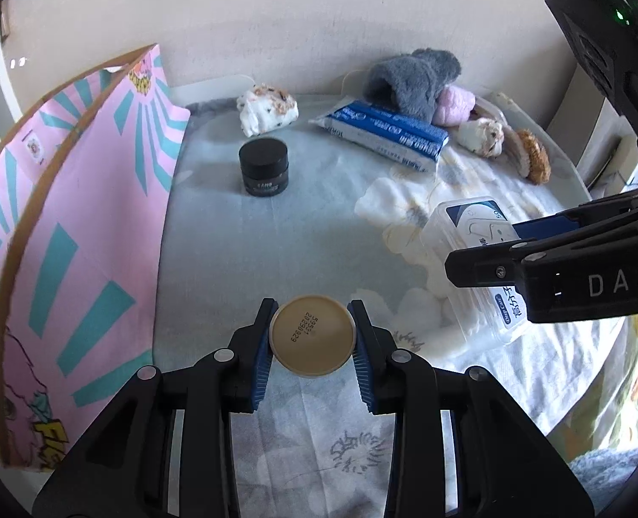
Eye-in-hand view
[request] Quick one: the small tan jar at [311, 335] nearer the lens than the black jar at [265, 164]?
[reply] Yep.
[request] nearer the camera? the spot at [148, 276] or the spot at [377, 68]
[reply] That's the spot at [148, 276].
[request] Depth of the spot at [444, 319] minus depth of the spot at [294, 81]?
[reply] -5.0 inches, approximately.
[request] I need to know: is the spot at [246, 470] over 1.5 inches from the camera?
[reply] Yep.
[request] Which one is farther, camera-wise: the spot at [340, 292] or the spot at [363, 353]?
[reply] The spot at [340, 292] sits farther back.
